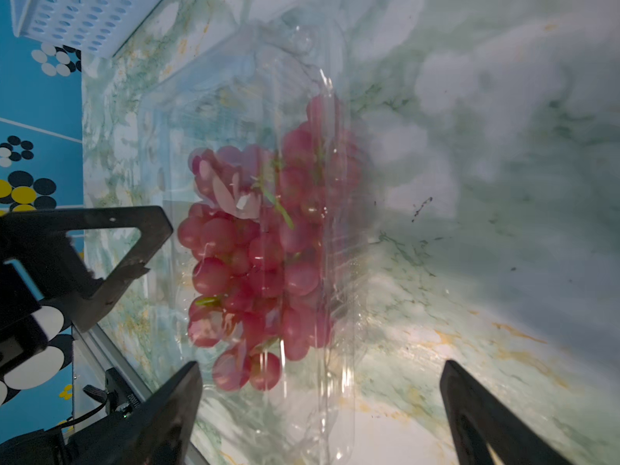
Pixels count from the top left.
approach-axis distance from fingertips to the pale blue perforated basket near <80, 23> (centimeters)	27.2
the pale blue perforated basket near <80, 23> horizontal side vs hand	left
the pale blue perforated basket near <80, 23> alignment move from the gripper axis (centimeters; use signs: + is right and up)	(-25.3, 14.6)
